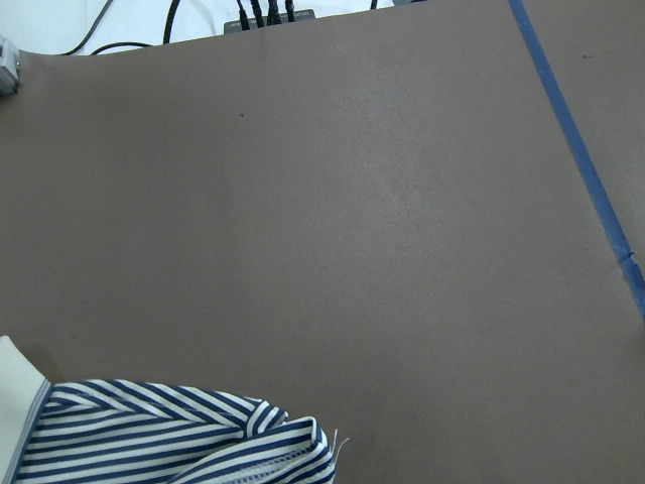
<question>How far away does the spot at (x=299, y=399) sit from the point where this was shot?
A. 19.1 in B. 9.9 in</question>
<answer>B</answer>
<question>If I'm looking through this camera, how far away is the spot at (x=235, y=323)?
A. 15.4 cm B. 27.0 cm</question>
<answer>B</answer>
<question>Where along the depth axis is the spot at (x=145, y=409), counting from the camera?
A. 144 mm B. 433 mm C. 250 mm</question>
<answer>C</answer>
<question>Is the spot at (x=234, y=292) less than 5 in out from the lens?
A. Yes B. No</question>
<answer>B</answer>
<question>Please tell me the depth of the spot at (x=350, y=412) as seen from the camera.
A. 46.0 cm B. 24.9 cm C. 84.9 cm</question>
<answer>B</answer>
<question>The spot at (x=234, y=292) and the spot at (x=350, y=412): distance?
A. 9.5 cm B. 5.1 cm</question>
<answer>A</answer>
